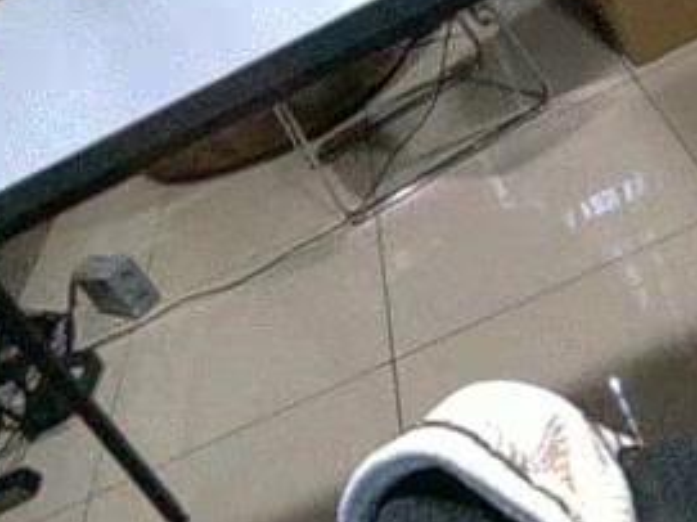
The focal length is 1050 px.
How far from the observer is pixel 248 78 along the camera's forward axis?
0.549 m

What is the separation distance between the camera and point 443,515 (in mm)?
74

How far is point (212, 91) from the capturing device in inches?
21.76

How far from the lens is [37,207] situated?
0.584m

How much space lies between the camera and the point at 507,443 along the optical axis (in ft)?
0.257

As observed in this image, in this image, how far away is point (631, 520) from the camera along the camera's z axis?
0.250 ft

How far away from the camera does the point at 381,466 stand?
81mm

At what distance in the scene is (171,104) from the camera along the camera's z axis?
560 millimetres
